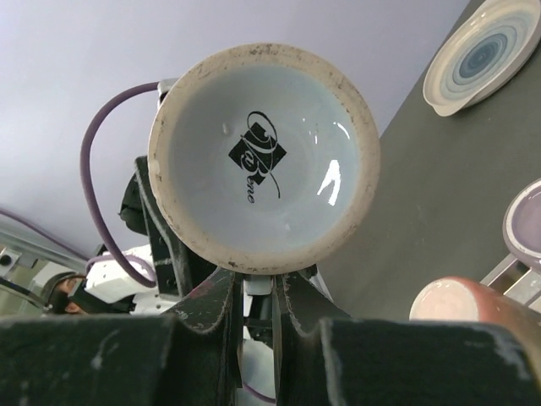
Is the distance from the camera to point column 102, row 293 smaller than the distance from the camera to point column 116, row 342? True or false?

false

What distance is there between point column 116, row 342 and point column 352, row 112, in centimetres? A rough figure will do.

8 centimetres

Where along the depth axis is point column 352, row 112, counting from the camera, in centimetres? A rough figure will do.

9 centimetres

